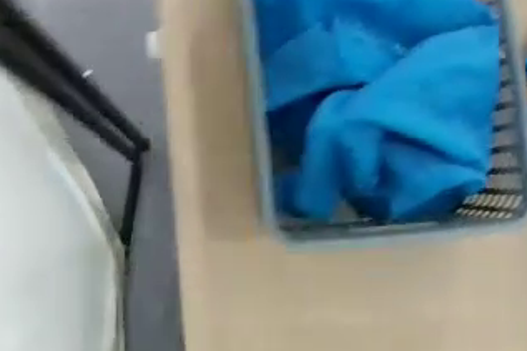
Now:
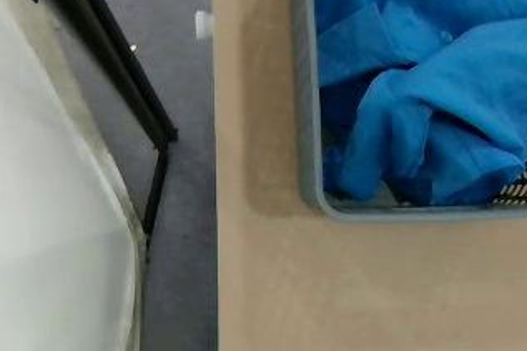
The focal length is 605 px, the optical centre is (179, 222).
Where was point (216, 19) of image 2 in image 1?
[164, 41]
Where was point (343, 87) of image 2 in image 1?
[295, 108]
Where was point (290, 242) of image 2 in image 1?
[250, 264]
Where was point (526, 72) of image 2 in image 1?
[480, 83]
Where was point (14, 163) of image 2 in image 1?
out of view
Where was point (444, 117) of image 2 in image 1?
[396, 137]
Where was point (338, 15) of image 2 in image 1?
[283, 37]
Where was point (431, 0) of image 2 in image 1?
[380, 15]
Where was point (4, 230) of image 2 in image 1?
out of view
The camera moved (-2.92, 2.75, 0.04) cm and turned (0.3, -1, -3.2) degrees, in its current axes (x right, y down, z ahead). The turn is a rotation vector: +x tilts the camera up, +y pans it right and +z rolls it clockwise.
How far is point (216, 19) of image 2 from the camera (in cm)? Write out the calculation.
Match in image 1: (164, 41)
Lens distortion: too large to triangulate
Depth by eye ≈ 54.0 cm
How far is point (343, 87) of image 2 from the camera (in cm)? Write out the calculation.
Match in image 1: (295, 108)
Lens distortion: too large to triangulate
Depth by eye ≈ 49.0 cm
